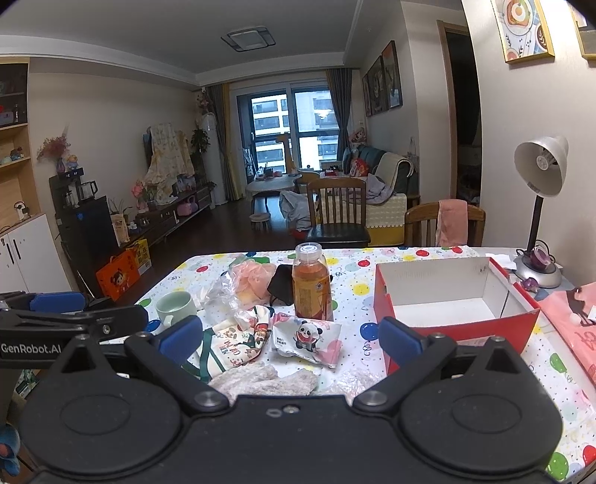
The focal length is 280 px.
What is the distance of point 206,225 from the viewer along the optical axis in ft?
12.822

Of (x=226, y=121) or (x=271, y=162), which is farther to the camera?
(x=271, y=162)

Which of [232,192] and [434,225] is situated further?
[232,192]

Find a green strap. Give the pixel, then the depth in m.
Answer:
(206, 353), 0.470 m

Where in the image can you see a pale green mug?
[175, 305]

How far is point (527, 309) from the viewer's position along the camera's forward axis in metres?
0.352

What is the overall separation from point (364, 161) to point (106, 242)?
318.3cm

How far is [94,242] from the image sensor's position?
2.026m

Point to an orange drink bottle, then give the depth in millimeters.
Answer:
[311,286], 459 millimeters

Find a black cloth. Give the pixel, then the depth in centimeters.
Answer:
(282, 284), 67.1 centimeters

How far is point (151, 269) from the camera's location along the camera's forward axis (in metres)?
2.672

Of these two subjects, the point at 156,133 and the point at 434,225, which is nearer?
the point at 434,225

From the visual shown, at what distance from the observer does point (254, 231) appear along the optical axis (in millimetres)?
3437

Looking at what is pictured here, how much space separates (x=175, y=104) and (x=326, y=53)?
2608 millimetres

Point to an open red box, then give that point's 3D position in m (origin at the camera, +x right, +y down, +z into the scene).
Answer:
[454, 305], at (0.359, 0.114, 0.541)

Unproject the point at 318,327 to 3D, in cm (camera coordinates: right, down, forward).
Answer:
(4.2, 12.2, 45.7)

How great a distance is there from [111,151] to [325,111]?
366.3 centimetres

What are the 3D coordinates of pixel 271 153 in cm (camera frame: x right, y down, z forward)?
(-41.3, -191.6, 503.8)

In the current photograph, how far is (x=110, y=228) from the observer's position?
2.245 m

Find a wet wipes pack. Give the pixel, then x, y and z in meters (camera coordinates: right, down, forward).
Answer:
[307, 340], at (0.023, 0.147, 0.461)

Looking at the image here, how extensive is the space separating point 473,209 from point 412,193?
3.552ft

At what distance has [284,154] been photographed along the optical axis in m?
4.799

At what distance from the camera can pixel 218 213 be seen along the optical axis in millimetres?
4417
